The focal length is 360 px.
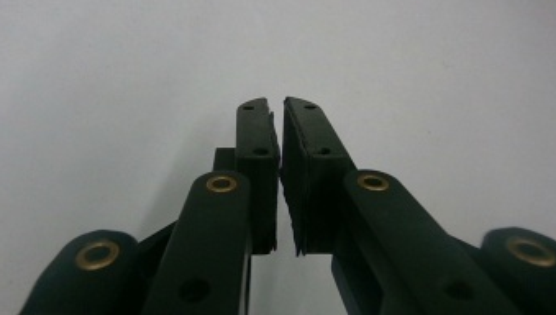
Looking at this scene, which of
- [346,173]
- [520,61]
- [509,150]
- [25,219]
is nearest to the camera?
[346,173]

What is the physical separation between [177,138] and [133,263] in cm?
7.6

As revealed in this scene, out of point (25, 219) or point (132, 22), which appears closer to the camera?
point (25, 219)

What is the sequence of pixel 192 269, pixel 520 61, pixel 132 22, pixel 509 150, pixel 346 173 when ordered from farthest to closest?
pixel 520 61, pixel 509 150, pixel 132 22, pixel 346 173, pixel 192 269

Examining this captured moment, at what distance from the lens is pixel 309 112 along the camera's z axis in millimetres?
98

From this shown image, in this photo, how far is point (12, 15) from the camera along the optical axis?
5.11 inches

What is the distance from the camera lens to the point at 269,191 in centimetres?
8.2

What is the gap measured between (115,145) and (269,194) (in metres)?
0.069

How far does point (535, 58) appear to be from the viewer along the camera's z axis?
19.8 centimetres

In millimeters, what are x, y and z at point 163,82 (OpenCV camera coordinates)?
(-45, -29, 135)

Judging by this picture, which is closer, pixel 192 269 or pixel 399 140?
pixel 192 269

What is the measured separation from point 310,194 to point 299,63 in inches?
3.56

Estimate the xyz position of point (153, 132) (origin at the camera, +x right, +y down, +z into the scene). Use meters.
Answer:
(-0.045, -0.009, 0.126)

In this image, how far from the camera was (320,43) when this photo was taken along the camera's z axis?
0.164 m

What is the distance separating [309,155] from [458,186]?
0.099 meters

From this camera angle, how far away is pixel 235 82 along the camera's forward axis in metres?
0.144

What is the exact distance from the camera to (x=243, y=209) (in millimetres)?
66

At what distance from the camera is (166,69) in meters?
0.138

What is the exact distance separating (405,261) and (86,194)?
0.099m

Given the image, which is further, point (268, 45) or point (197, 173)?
point (268, 45)

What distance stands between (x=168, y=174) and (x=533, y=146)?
164 millimetres

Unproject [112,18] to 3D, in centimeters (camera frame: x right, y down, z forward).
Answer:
(-6.9, -5.8, 14.1)

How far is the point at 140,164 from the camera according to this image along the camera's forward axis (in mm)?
120
